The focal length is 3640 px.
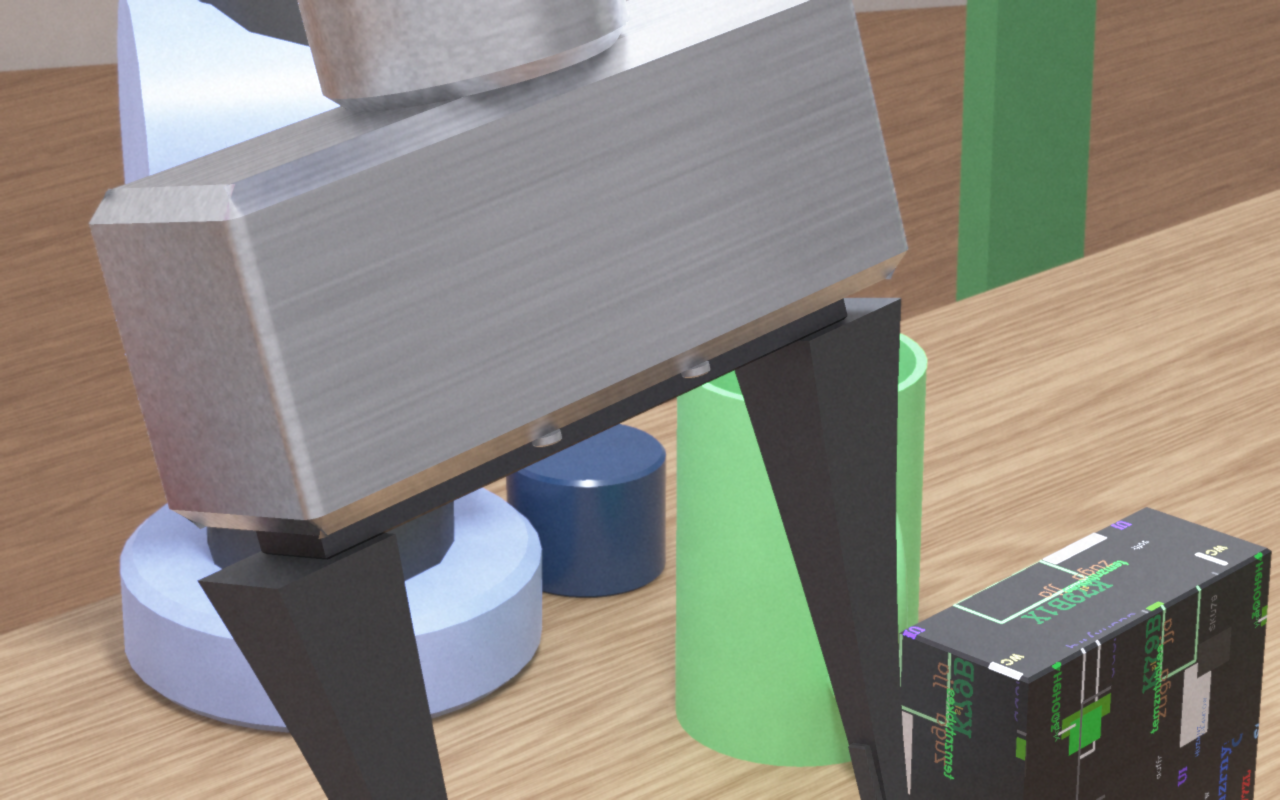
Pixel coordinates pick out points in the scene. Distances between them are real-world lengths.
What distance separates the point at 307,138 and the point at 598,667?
573 millimetres

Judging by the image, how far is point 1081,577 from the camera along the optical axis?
0.80 meters

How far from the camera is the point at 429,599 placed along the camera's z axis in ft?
3.58

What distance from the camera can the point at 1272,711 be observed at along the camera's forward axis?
109.9cm

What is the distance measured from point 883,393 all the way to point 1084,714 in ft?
0.52

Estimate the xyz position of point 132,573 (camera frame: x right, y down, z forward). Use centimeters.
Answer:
(-15.5, 5.3, 111.0)

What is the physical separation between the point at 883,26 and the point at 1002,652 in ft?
11.60

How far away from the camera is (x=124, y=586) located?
3.647 feet

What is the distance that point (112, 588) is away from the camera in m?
2.85

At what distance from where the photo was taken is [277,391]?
54.5 cm

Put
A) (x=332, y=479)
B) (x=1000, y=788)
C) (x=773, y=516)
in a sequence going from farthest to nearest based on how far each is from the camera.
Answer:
(x=773, y=516) > (x=1000, y=788) > (x=332, y=479)

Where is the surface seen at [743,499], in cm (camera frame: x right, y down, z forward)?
(3.0, 2.8, 103.8)

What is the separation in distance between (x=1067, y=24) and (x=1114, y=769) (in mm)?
2044

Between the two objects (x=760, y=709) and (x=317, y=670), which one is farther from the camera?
(x=760, y=709)

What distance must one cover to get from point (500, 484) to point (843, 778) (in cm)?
23.7

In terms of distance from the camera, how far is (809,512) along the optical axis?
644 millimetres

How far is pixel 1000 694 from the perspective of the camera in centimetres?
76.4

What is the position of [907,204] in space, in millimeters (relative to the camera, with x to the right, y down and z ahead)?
(271, -198, 3686)

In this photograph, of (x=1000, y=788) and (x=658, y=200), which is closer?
(x=658, y=200)

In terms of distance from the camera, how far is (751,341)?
2.045 ft

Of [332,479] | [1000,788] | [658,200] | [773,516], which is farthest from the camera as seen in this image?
[773,516]

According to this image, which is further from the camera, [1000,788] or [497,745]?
[497,745]

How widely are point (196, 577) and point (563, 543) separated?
0.411ft
